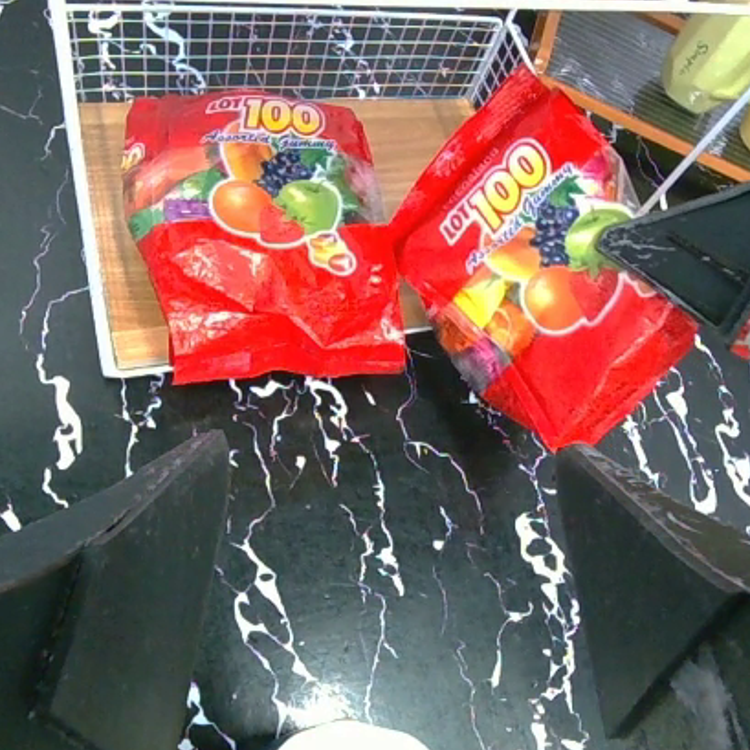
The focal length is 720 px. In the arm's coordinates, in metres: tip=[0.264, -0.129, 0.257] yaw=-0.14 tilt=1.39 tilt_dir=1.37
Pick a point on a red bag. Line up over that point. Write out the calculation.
Red bag: pixel (552, 332)
Spot straight below the gripper: (261, 633)
Error right in the image ≈ 0.119 m
Error up in the image ≈ 0.134 m
Image right, in the arm's axes = (cos(yaw), sin(yaw)) = (cos(-0.14), sin(-0.14)) = (0.990, -0.140)
Image up, in the arm's axes = (-sin(yaw), cos(yaw)) = (0.140, 0.990)
Move = error right × image right + error up × image up = 0.119 × (0.990, -0.140) + 0.134 × (0.140, 0.990) = (0.137, 0.116) m
Goal = tip + move = (0.264, -0.129) + (0.137, 0.116) = (0.401, -0.013) m
Distance to move = √(0.137² + 0.116²) = 0.180 m
Lined up before the move (within 0.02 m)? 0.180 ≥ 0.02, so no
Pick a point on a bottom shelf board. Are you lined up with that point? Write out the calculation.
Bottom shelf board: pixel (409, 131)
Spot straight below the gripper: (261, 633)
Error right in the image ≈ 0.070 m
Error up in the image ≈ 0.351 m
Image right, in the arm's axes = (cos(yaw), sin(yaw)) = (cos(-0.14), sin(-0.14)) = (0.990, -0.140)
Image up, in the arm's axes = (-sin(yaw), cos(yaw)) = (0.140, 0.990)
Move = error right × image right + error up × image up = 0.070 × (0.990, -0.140) + 0.351 × (0.140, 0.990) = (0.118, 0.338) m
Goal = tip + move = (0.264, -0.129) + (0.118, 0.338) = (0.382, 0.209) m
Distance to move = √(0.118² + 0.338²) = 0.358 m
Lined up (within 0.02 m)? 0.358 ≥ 0.02, so no
